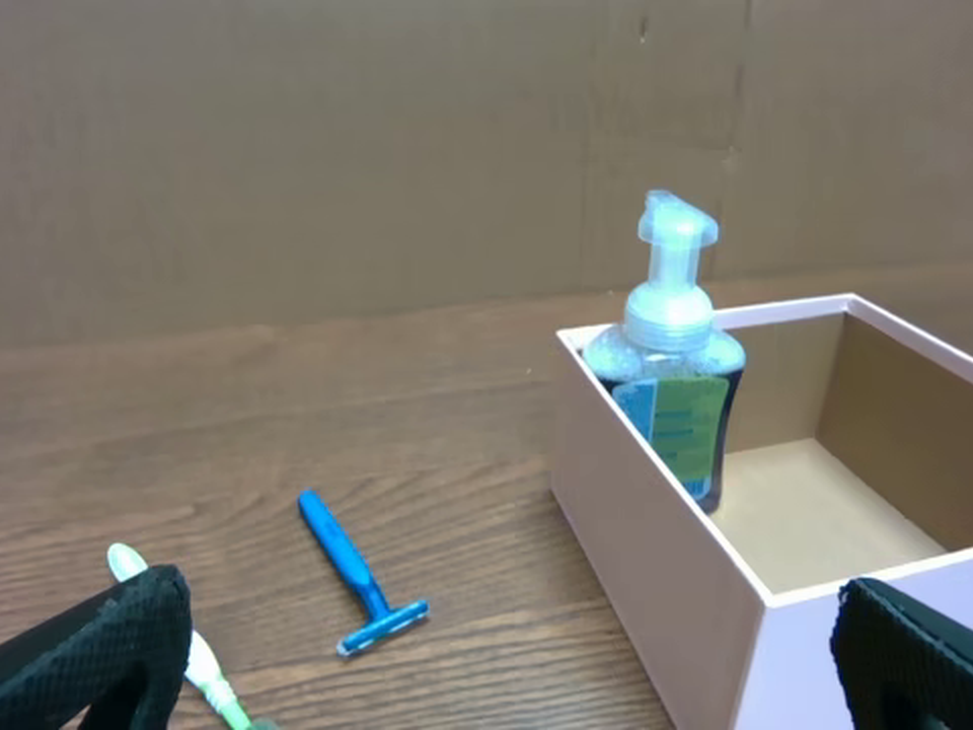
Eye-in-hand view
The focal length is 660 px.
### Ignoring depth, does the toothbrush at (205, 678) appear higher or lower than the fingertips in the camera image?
In the camera image, the toothbrush at (205, 678) appears lower than the fingertips.

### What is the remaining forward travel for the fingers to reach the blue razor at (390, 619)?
I'd say 5.7 inches.

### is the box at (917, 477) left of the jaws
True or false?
False

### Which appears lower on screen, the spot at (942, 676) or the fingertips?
In the picture, the spot at (942, 676) appears lower than the fingertips.

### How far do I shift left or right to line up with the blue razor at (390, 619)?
2.2 inches left, roughly.

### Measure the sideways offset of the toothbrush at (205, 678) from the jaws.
From here, 5.0 inches left.

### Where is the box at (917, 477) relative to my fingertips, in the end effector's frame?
The TCP reaches the box at (917, 477) after a tool-frame translation of 8.7 inches right, 5.6 inches down and 9.0 inches forward.

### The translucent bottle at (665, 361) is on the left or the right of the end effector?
Right, I think.

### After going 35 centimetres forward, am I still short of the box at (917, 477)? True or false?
False

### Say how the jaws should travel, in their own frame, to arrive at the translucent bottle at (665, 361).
You'd move 2.8 inches right, 2.5 inches down and 8.3 inches forward.

